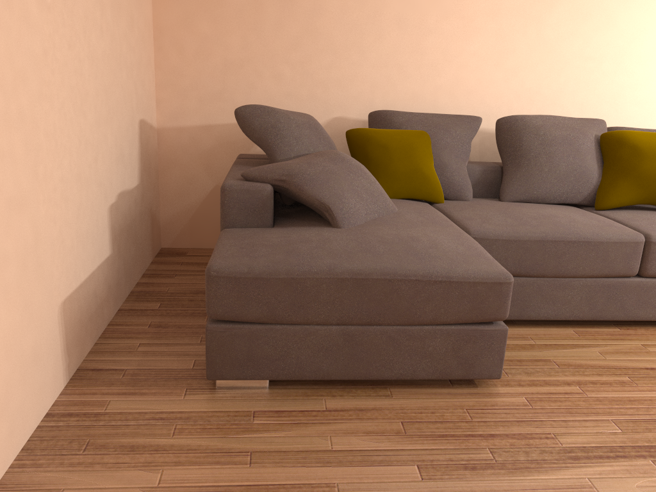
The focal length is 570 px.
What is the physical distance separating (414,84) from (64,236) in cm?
274

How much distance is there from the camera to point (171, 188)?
419cm

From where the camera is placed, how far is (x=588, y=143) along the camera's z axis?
3704 millimetres

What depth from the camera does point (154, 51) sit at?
392cm

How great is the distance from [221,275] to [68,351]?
30.0 inches

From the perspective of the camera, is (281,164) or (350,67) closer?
(281,164)

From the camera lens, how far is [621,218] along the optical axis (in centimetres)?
337

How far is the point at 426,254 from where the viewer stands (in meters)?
2.44

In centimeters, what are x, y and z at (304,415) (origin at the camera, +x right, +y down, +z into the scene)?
(-9, 66, 222)

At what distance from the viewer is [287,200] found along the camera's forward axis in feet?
10.5

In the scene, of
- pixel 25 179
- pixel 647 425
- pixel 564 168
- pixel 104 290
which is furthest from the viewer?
pixel 564 168

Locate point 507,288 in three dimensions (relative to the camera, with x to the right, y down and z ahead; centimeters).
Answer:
(74, 18, 234)

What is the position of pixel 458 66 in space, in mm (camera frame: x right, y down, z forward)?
(945, -1303, 4119)

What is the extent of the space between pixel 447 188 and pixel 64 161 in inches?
91.3

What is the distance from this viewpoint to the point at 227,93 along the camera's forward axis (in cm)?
403

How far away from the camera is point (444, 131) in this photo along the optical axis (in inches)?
148

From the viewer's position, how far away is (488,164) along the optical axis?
395 centimetres

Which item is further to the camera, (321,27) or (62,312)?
(321,27)

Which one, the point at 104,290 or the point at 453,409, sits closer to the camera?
the point at 453,409

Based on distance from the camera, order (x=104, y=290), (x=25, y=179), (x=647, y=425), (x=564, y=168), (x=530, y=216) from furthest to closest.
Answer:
(x=564, y=168) → (x=530, y=216) → (x=104, y=290) → (x=647, y=425) → (x=25, y=179)

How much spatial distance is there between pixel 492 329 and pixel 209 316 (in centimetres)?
118

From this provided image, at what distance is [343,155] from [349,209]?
47 centimetres

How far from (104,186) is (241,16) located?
68.4 inches
